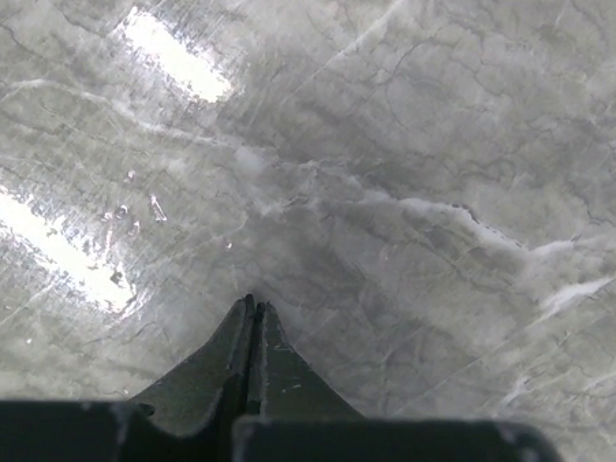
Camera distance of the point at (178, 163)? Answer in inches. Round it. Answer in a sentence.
The z-distance from the camera to the point at (178, 163) is 6 inches.
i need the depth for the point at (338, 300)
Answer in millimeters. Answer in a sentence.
The point at (338, 300) lies at roughly 154 millimeters from the camera.
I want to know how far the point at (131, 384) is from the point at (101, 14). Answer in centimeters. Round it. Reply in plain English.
Straight-line distance, the point at (131, 384) to the point at (101, 14): 10 centimeters.
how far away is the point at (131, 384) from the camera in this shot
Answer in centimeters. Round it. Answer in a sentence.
From the lens, the point at (131, 384) is about 15 centimeters away.
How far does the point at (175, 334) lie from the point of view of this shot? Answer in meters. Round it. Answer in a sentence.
The range from the camera to the point at (175, 334) is 0.15 meters.
